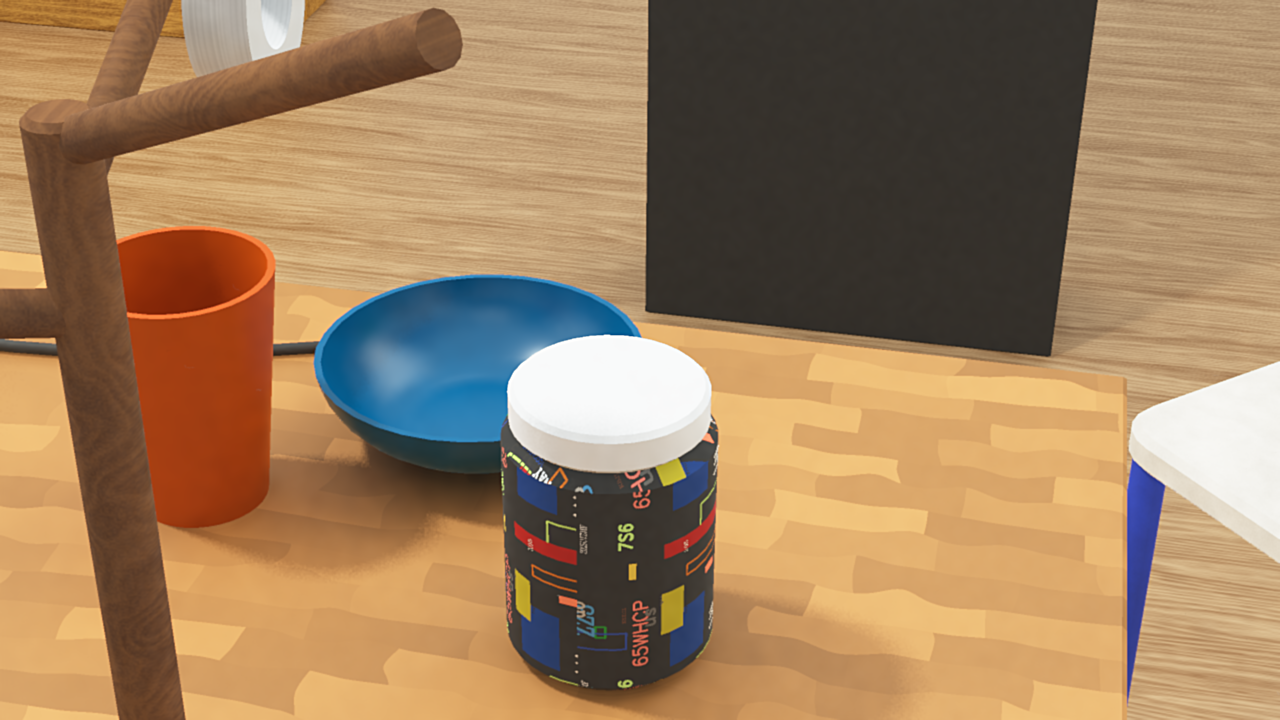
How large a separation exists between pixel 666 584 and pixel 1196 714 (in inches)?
53.51

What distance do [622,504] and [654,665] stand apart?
7.3cm

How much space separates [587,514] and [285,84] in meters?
0.278

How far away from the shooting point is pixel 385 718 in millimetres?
690

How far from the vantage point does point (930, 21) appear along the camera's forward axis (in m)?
2.297

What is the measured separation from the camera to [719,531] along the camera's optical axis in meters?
0.789

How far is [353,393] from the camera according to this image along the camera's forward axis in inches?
33.38

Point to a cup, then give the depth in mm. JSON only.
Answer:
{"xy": [202, 367], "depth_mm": 743}

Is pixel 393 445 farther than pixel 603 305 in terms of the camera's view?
No

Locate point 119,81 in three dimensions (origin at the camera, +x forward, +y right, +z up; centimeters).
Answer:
(50.6, -13.5, 7.2)

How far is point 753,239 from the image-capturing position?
249.0 centimetres

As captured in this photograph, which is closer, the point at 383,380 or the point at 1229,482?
the point at 383,380

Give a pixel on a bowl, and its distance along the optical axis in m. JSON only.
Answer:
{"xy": [449, 361], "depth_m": 0.887}

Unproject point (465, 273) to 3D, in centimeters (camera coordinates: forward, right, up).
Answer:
(267.3, -23.8, 11.8)

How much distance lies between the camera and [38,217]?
1.580ft

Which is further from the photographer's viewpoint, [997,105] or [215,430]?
[997,105]

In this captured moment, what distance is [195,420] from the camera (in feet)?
2.481

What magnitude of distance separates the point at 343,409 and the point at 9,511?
143 millimetres

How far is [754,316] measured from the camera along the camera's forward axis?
8.354 ft
